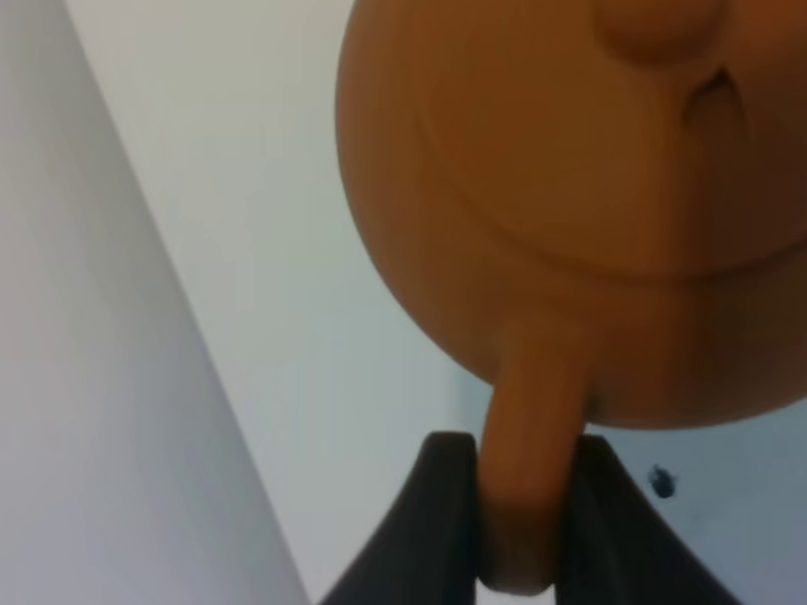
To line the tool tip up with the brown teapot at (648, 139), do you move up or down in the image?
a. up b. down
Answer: a
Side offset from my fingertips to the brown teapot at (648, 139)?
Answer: 1.2 cm right.
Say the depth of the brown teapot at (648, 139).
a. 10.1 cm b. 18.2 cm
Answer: a
